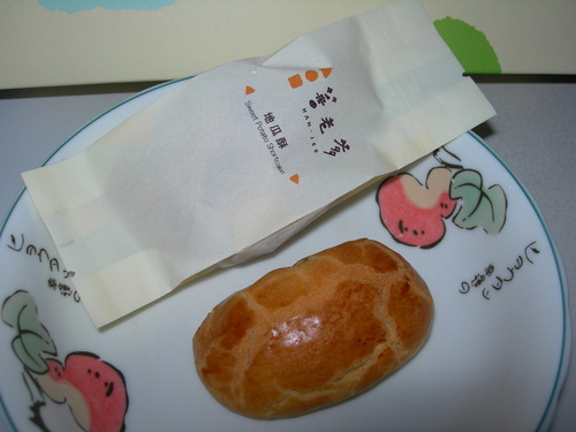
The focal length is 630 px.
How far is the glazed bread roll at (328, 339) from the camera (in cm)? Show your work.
Edge pixels: (199, 377), (428, 286)
Physical span ≈ 8.6 cm
Apparent span = √((428 − 199)² + (377 − 286)²) = 246 px
Distance from the camera = focal length × physical span / apparent span = 630 × 8.6 / 246 = 22.0 cm
